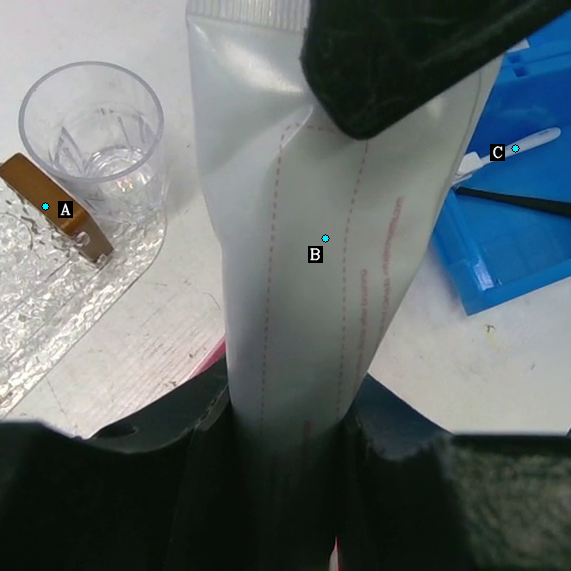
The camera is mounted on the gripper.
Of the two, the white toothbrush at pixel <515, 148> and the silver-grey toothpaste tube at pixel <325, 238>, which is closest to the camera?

the silver-grey toothpaste tube

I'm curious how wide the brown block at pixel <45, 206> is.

1.9 centimetres

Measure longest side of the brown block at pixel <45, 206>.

9.0 centimetres

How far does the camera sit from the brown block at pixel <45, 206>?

27.7 centimetres

